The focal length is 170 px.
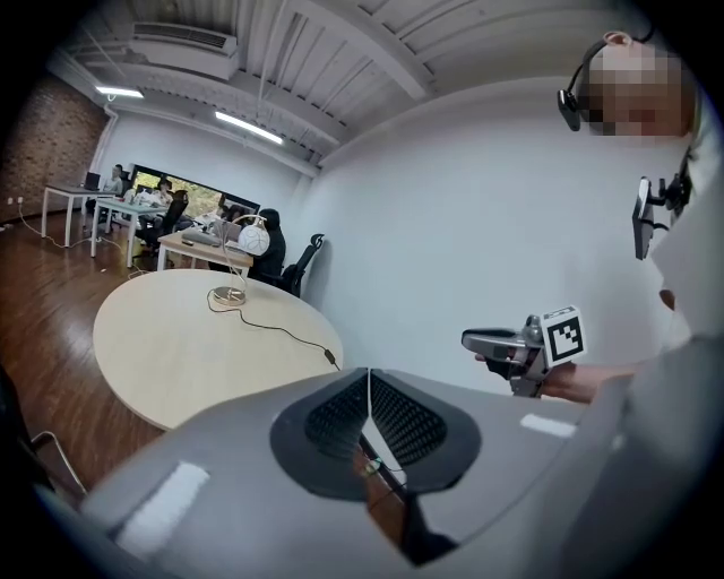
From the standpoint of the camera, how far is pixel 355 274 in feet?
4.425

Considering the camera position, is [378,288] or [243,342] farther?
[378,288]

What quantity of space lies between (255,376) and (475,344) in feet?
1.723

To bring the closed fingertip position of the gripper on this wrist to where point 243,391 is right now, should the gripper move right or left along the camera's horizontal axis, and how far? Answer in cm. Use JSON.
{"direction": "left", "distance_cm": 30.2}

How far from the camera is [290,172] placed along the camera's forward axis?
3220 millimetres

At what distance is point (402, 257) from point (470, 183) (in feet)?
1.911

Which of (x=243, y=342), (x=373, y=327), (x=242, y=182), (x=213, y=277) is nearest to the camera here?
(x=243, y=342)

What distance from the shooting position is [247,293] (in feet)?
2.602

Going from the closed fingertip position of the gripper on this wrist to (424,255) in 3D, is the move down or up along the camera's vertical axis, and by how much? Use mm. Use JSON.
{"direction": "up", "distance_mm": 236}

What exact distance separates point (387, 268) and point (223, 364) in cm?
97.7

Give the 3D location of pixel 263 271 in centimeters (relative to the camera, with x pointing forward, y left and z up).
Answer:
(147.5, 94.8, 14.7)

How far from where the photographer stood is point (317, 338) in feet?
2.343

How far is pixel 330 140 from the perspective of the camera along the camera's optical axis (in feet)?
6.778

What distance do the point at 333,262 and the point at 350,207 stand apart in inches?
23.83

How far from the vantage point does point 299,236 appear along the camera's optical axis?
277.0 centimetres

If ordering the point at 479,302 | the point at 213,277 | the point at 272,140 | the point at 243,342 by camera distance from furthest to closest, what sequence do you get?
1. the point at 272,140
2. the point at 213,277
3. the point at 479,302
4. the point at 243,342

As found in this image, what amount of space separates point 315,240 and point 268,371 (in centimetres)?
160.9

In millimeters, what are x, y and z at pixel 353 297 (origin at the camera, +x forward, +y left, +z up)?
(1306, 78, -80)

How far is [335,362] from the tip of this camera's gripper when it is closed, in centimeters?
55.5

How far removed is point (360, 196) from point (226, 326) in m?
1.553

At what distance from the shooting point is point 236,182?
277.3 centimetres

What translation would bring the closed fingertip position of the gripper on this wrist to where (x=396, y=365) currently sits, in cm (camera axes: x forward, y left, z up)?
(78.6, -17.5, -38.5)

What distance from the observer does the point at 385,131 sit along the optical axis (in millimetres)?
1526

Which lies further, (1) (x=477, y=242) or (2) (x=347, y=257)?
(2) (x=347, y=257)

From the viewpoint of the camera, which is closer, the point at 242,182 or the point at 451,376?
the point at 451,376

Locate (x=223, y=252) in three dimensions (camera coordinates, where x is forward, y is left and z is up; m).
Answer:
(1.148, 1.138, 0.283)

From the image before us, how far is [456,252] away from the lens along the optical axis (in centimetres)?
78.2
